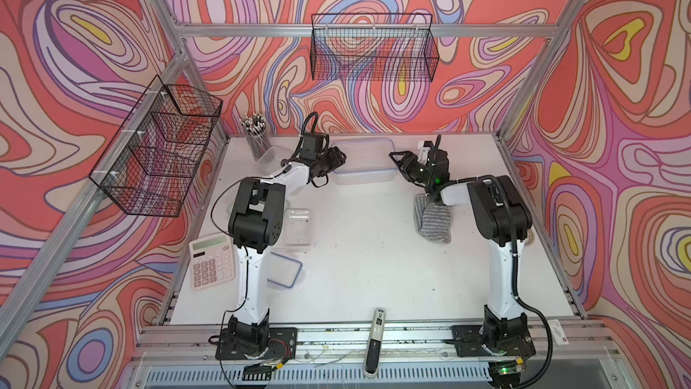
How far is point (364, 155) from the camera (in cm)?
103.3
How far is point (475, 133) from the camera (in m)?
1.268
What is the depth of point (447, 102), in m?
1.157
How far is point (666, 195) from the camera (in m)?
0.604
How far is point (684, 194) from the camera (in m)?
0.573
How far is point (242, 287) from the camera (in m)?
0.616
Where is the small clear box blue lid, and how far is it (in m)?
(296, 234), 0.949 m
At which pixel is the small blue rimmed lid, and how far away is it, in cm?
(281, 271), 87.2 cm
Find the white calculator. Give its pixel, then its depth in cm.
(210, 260), 86.3 cm
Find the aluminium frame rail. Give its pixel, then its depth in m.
(182, 30), 0.894 m
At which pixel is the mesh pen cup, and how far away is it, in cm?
(255, 125), 100.7 cm
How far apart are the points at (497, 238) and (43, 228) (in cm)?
86.6
